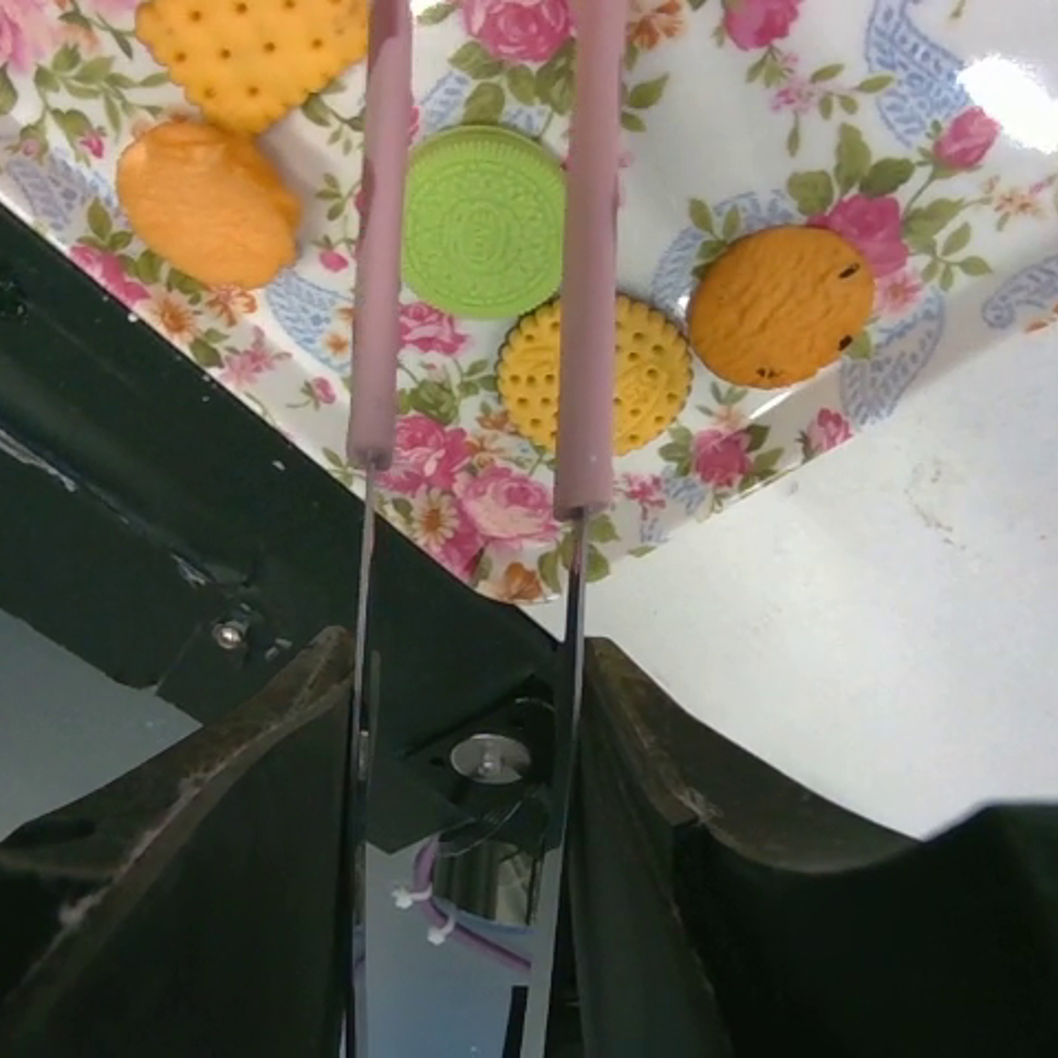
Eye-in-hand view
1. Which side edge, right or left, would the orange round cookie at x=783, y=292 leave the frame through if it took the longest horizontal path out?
left
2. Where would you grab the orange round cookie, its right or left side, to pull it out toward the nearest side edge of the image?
right
